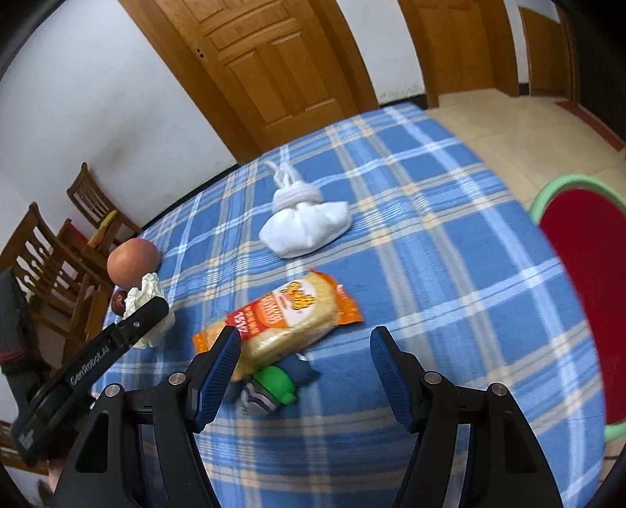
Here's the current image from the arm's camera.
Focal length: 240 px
In the comparison between the spot at (389, 368) and the spot at (316, 86), the closer to the camera is the spot at (389, 368).
In the comparison between the spot at (322, 275) and the spot at (216, 72), the closer to the camera is the spot at (322, 275).
In the comparison between the spot at (399, 381) and the spot at (136, 202), the closer to the camera is the spot at (399, 381).
Looking through the camera, the spot at (411, 406) is about 6.3 centimetres away.
The segment joining the spot at (389, 368) and the spot at (136, 202) has a length of 202.5 centimetres.
